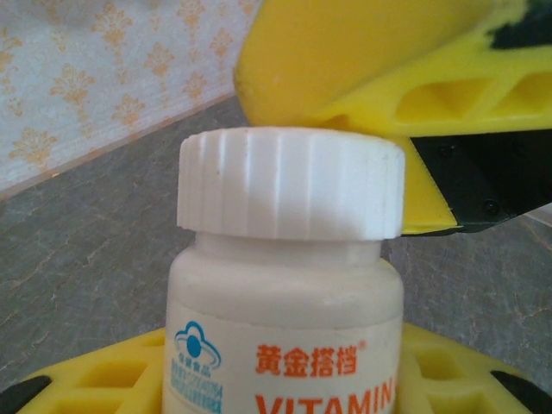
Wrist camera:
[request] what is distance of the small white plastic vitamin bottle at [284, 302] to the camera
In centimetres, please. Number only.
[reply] 5.0
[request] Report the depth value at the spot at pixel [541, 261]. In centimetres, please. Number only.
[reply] 45.4
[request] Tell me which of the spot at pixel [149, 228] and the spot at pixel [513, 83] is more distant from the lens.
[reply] spot at pixel [149, 228]
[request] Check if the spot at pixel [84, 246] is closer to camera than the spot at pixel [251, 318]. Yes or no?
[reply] no
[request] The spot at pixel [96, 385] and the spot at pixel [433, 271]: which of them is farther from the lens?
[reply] spot at pixel [433, 271]
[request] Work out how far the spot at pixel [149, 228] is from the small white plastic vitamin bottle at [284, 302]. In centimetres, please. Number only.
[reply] 38.9
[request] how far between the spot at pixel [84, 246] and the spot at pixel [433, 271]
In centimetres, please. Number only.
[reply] 41.4
